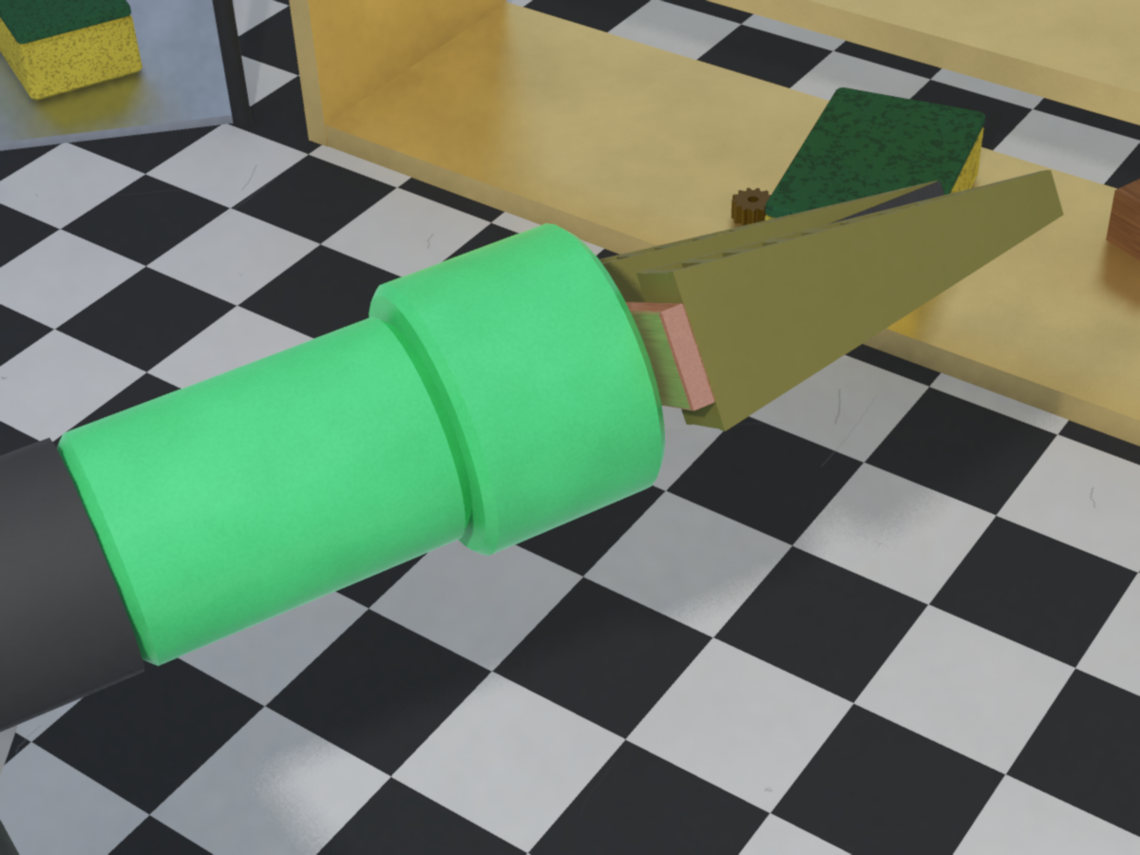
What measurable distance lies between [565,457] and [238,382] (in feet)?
0.234

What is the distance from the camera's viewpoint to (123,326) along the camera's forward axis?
87.3cm

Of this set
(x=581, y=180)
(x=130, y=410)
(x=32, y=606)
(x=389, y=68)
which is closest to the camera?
(x=32, y=606)

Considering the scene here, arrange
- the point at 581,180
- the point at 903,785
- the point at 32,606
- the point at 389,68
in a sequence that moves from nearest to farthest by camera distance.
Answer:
1. the point at 32,606
2. the point at 903,785
3. the point at 581,180
4. the point at 389,68

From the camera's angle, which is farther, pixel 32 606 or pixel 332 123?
pixel 332 123

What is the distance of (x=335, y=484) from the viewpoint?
0.392 meters

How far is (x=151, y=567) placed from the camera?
0.380m

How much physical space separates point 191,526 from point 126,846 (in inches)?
11.77

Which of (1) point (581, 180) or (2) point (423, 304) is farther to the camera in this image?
(1) point (581, 180)

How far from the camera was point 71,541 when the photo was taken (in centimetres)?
37.6

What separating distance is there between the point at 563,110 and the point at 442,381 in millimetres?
608

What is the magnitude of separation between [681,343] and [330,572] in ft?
0.292

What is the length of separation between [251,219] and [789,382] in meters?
0.575

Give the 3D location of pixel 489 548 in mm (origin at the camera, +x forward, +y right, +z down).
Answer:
(419, -18, 27)

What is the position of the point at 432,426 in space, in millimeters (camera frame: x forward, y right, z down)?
(398, -29, 0)

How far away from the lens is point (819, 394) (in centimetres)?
81.8

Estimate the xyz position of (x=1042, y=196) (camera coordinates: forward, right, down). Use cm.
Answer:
(44.3, 11.1, -5.4)

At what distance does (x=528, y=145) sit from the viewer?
95.8 centimetres

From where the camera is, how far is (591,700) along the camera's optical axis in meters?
0.688

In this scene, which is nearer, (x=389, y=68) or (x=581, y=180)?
(x=581, y=180)

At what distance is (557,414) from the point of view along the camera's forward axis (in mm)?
401

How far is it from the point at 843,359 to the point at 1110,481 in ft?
0.429

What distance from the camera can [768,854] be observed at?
2.077 ft
